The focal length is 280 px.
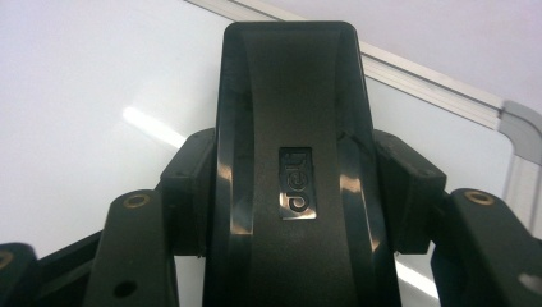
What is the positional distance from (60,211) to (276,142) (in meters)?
0.089

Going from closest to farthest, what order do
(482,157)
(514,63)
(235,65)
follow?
1. (235,65)
2. (482,157)
3. (514,63)

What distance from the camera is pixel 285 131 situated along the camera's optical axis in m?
0.085

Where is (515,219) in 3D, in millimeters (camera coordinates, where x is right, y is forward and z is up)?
(54, 61, -14)

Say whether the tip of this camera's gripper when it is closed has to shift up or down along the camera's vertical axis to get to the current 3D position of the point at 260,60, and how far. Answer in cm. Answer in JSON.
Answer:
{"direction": "up", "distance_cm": 4.0}

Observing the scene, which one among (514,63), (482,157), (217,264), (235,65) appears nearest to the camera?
(217,264)

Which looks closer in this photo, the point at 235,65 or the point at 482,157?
the point at 235,65

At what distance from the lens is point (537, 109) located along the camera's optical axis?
0.136 meters

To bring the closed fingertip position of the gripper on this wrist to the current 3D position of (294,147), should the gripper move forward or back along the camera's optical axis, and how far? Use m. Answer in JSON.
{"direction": "back", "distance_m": 0.030}

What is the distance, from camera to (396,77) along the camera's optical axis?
135mm

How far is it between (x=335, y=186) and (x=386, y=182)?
0.050 feet

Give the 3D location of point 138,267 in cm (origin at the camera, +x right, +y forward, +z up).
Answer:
(-2.3, 4.9, -2.0)

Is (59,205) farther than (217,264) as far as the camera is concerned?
Yes

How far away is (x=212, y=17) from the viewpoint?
0.146 meters

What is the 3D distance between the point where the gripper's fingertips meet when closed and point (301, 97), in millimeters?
35

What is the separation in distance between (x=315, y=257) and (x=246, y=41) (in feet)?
0.247

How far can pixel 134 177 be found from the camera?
0.111m

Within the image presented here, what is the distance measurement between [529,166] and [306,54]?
10.3cm

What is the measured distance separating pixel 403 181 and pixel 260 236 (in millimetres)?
40

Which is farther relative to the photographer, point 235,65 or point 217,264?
point 235,65

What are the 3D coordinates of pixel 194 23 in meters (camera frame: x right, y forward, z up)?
(-0.039, 0.144, 0.068)

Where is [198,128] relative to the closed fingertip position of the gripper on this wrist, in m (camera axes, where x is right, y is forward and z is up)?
(-0.040, 0.008, 0.019)

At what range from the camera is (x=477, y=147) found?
12.0 cm

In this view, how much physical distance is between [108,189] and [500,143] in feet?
0.544

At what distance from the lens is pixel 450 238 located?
6.4 cm

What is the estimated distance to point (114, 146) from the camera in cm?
11.6

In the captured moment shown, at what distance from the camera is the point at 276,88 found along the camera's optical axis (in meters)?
0.091
